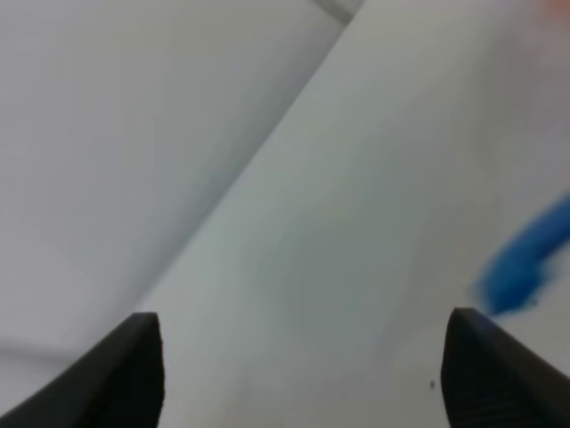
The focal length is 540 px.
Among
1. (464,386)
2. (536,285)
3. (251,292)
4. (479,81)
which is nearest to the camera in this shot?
(464,386)

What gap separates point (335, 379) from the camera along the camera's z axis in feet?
0.966

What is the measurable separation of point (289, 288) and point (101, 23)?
0.736ft

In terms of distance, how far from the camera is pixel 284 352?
1.106ft

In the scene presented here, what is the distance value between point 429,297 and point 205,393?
0.649ft

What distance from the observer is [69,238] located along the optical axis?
0.457 metres

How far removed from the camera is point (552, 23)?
273mm

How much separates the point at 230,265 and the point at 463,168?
0.707ft

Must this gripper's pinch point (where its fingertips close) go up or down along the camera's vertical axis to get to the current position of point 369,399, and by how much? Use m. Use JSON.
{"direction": "down", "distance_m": 0.061}

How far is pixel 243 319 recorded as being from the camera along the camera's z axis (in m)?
0.388

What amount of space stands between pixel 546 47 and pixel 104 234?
0.361 meters

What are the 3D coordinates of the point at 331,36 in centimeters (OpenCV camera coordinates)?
(3.4, -14.8, 44.5)

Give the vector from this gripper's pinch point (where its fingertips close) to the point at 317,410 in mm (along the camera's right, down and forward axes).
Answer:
(12, 75, 172)

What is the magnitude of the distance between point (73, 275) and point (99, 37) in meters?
0.210

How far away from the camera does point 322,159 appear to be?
0.386 m

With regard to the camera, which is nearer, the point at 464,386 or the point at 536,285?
the point at 464,386

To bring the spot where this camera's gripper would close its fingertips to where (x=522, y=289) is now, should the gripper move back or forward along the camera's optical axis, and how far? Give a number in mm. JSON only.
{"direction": "forward", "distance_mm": 106}

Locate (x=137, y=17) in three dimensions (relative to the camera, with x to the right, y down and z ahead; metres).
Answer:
(-0.107, -0.141, 0.384)

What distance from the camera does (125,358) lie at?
9.9cm

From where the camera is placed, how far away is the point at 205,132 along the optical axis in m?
0.446

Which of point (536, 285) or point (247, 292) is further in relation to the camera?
point (247, 292)

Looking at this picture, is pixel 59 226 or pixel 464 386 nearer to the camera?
pixel 464 386

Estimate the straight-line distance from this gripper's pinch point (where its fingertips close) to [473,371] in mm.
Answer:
37

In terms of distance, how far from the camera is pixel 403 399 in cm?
25.7

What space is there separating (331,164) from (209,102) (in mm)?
123

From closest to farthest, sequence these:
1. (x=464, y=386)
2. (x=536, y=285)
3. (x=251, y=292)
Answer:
(x=464, y=386) → (x=536, y=285) → (x=251, y=292)

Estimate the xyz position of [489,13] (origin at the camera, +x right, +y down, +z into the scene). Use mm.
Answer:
(114, -116, 310)
